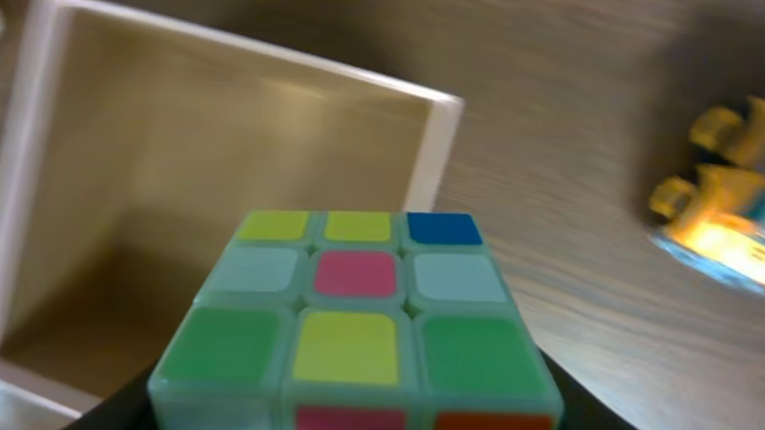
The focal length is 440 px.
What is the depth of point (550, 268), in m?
0.266
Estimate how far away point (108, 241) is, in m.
0.292
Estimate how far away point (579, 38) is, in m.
0.259
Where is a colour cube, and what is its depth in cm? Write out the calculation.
Pixel: (352, 331)
Endpoints: (184, 321), (522, 321)
Span in pixels = 522 − 184 = 338 px
Physical span ≈ 5.7 cm
Depth = focal length × physical span ÷ span in pixels = 440 × 5.7 ÷ 338 = 7.4 cm
